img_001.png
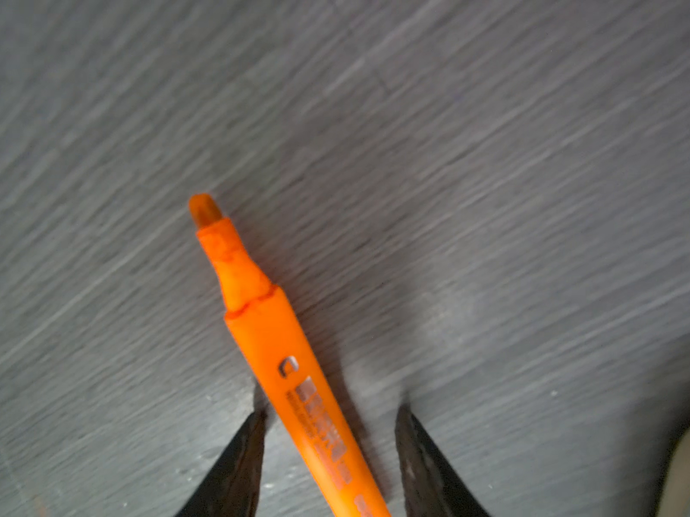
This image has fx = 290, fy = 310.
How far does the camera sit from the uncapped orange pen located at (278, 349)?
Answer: Around 2.7 in.
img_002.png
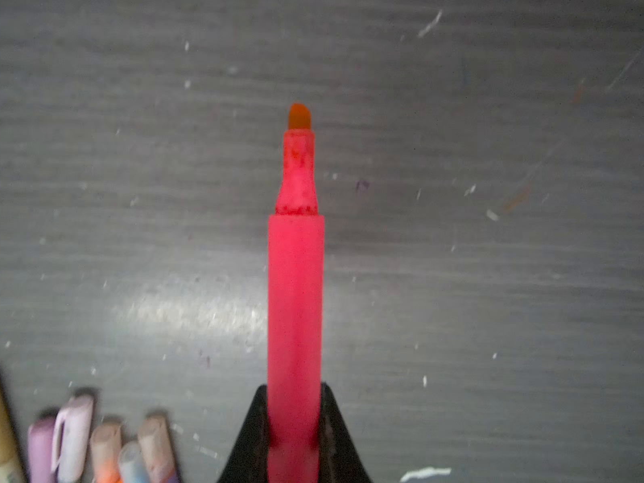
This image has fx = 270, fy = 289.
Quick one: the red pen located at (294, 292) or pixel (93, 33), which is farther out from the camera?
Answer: Pixel (93, 33) is the farther one.
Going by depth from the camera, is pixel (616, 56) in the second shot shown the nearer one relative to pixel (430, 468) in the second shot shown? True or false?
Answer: true
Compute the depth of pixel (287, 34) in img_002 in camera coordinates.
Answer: The depth is 4.6 in.
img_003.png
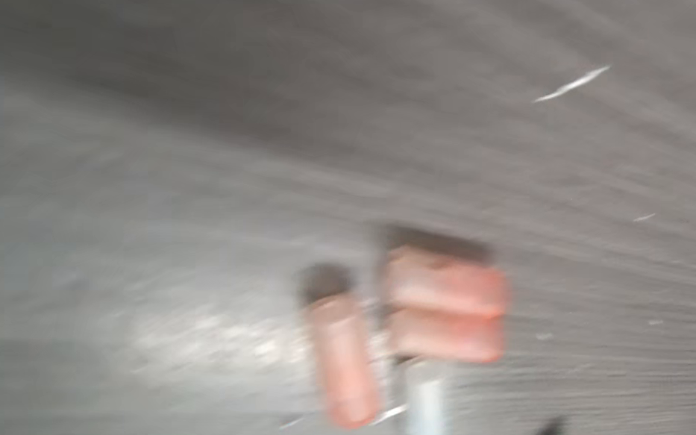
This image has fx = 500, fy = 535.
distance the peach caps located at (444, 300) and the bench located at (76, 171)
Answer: ~3.5 in
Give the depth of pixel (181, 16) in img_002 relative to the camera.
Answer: Depth: 4.4 in.
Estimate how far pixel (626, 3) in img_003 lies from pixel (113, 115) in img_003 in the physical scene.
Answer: The distance is about 5.4 in.
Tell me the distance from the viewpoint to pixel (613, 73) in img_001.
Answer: Somewhere near 2.5 in.
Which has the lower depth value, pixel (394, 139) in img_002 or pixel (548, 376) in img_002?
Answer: Pixel (394, 139) in img_002.
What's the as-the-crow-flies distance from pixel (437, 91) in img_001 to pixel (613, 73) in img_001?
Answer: Close to 1.4 in.
